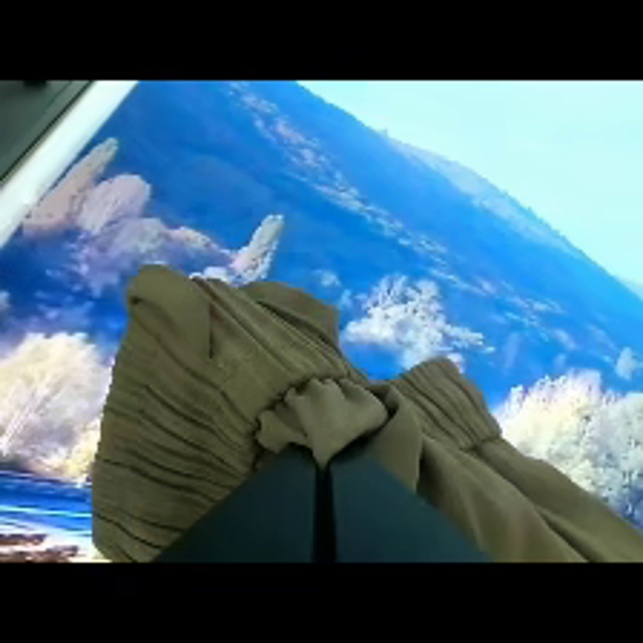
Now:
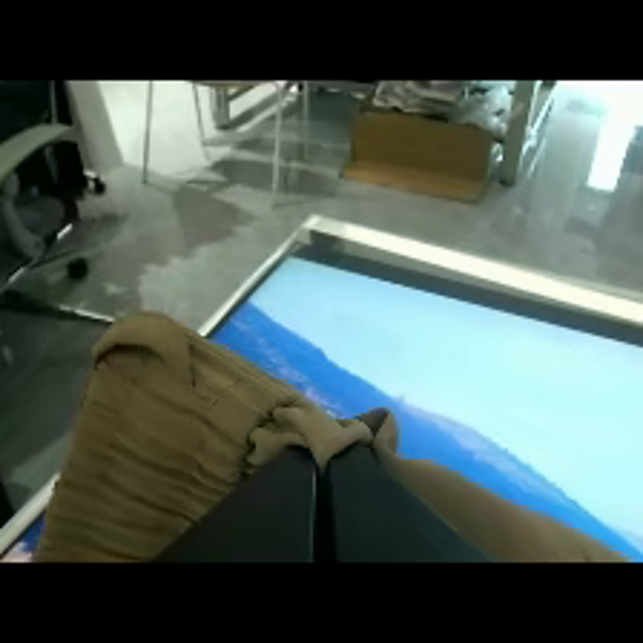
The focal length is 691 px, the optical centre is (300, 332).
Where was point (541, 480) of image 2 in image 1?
[544, 227]
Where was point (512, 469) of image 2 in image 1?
[512, 214]
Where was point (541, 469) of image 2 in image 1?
[545, 214]
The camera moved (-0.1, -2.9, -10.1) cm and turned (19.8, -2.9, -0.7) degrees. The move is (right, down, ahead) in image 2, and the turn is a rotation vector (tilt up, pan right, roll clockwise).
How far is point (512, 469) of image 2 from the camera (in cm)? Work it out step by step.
In image 1: (512, 214)
Lens distortion: small
Without the rotation = (512, 214) rotated by (-19.8, 2.9, 0.7) degrees = (552, 458)
Disparity in x = 552 − 512 = 40 px
Pixels from centre = 552 − 300 = 252 px
Depth = (focal length × move right − pixels from centre × move ahead) ÷ disparity = (691 × (-0.1) − 252 × (-10.1)) ÷ 40 = (-69.1 − (-2545.2)) ÷ 40 = 2476.1 ÷ 40 = 61.9 cm
